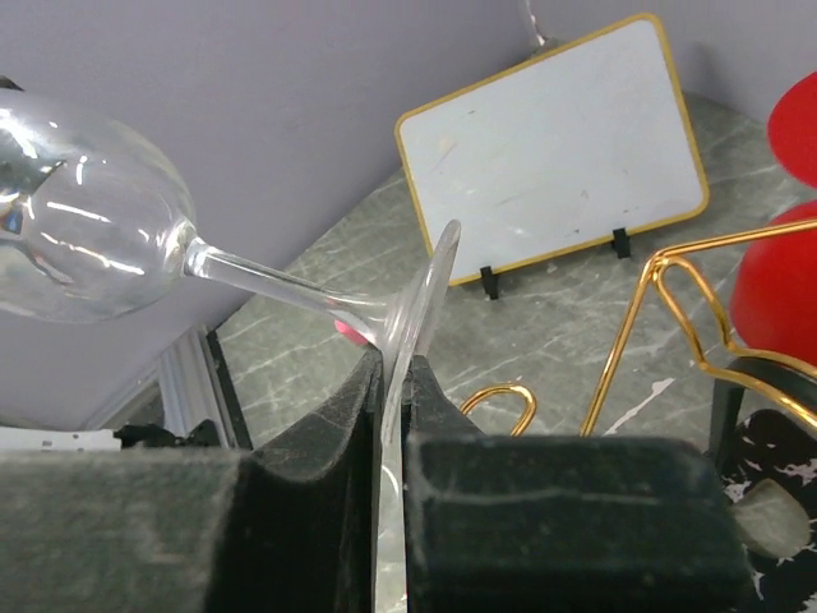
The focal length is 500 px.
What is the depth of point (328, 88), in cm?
69.7
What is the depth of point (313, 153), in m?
0.746
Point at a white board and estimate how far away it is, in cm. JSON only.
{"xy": [566, 150], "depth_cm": 53.7}
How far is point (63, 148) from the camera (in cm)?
15.4
